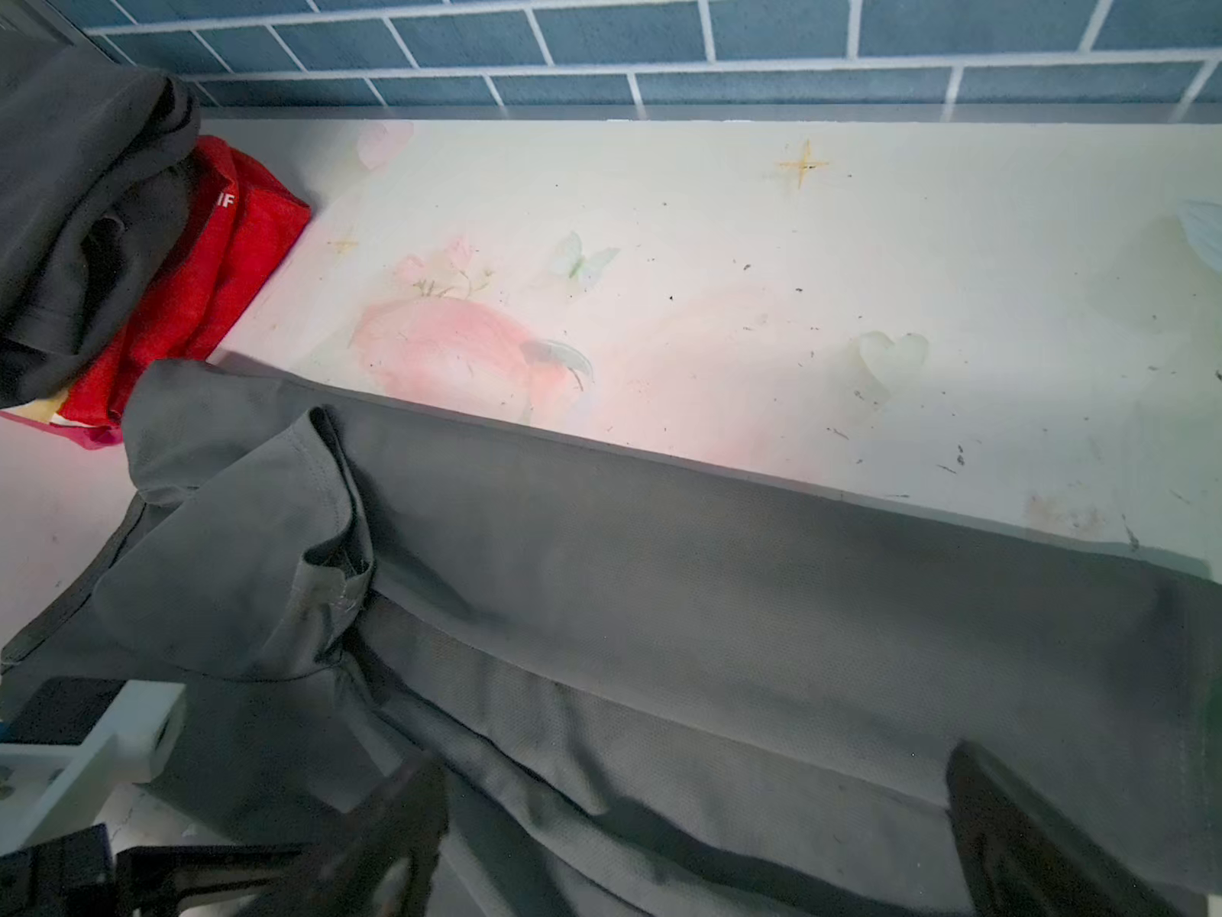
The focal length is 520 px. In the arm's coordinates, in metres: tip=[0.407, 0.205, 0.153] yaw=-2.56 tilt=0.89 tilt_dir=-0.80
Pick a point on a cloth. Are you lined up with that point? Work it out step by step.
Cloth: pixel (693, 666)
Going straight down, the gripper lands at: (755, 738)
Gap right in the picture ~ -0.025 m
Gap up in the picture ~ 0.027 m
Picture right, in the arm's axes = (cos(yaw), sin(yaw)) = (cos(-2.56), sin(-2.56)) = (-0.836, -0.549)
Picture up, in the arm's axes = (-sin(yaw), cos(yaw)) = (0.549, -0.836)
Move = gap right * picture right + gap up * picture up = -0.025 * (-0.836, -0.549) + 0.027 * (0.549, -0.836) = (0.036, -0.009) m
Target = tip + move = (0.407, 0.205) + (0.036, -0.009) = (0.443, 0.196) m
Distance to move = sqrt(0.036**2 + (-0.009)**2) = 0.037 m
Lined up (within 0.02 m)? 0.037 >= 0.02, so no
